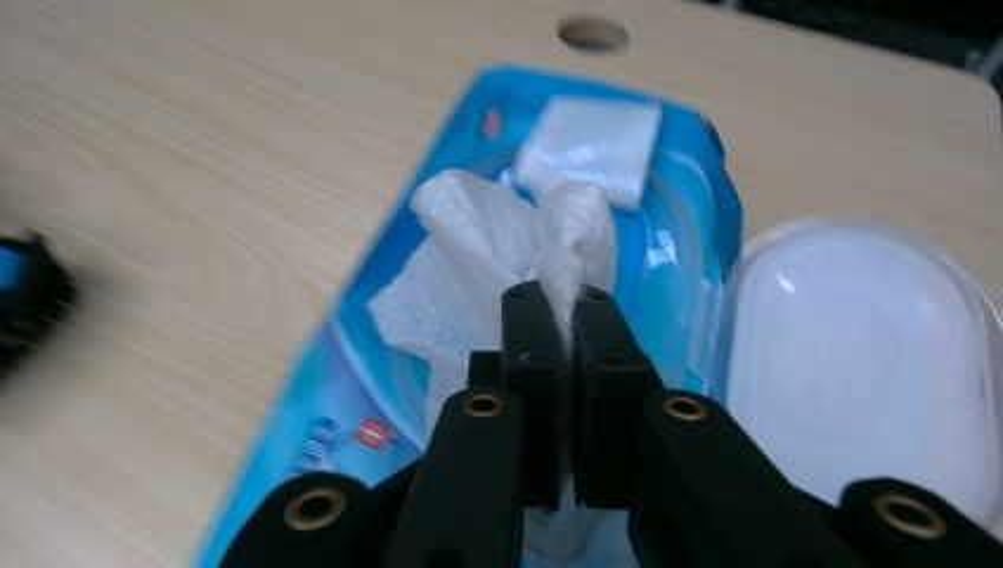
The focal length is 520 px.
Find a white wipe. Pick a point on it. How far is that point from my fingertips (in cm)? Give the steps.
Where the fingertips would meet: at (541, 313), depth: about 11.2 cm
White wipe: at (590, 143), depth: about 19.0 cm
Ahead = object depth - fingertip depth = 19.0 - 11.2 = 7.8 cm
Right of the fingertips: about 2.4 cm
Down from the fingertips: about -5.8 cm
Straight-line distance = sqrt(ahead^2 + right^2 + down^2) = sqrt(7.8^2 + 2.4^2 + (-5.8)^2) = 10.0 cm
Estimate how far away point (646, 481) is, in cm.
6.9
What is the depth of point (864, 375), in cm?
19.5
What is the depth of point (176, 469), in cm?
17.3
